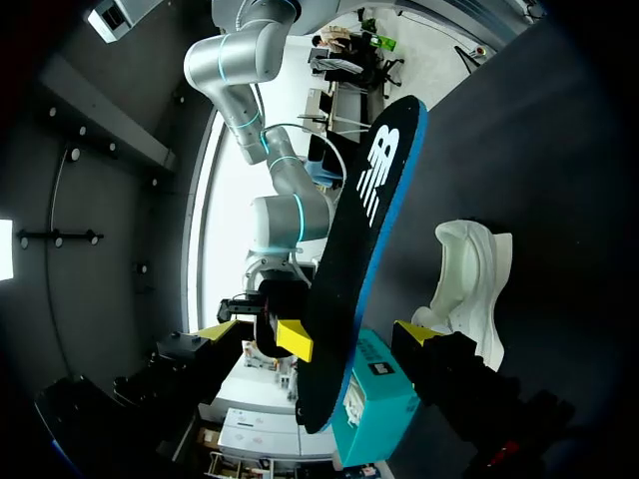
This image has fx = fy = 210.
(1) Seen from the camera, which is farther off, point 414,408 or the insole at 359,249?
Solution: point 414,408
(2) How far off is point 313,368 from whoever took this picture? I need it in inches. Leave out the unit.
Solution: 5.6
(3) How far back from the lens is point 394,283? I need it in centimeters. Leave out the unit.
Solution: 58.0
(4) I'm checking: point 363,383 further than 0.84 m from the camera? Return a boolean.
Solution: False
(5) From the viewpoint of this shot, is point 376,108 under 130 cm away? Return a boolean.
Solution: False
